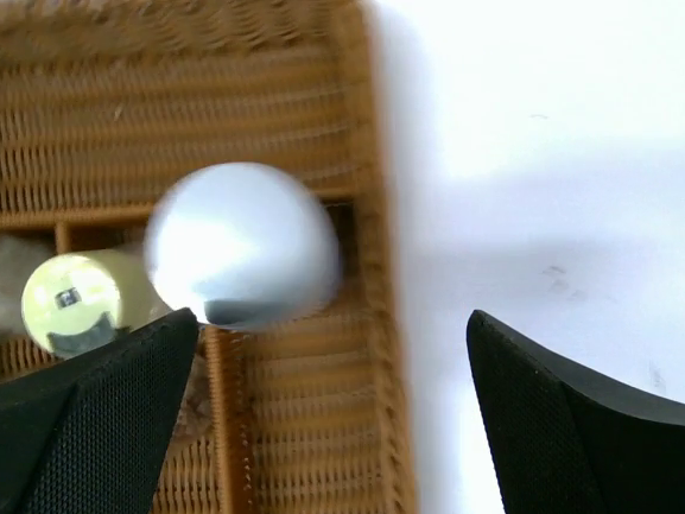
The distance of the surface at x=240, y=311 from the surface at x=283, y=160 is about 171 mm.
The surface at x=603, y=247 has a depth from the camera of 303 mm.
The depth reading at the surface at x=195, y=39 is 299 mm.
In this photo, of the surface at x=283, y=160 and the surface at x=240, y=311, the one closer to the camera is the surface at x=240, y=311.
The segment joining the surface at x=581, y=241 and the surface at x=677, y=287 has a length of 69 mm.
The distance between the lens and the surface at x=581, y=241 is 304 mm.
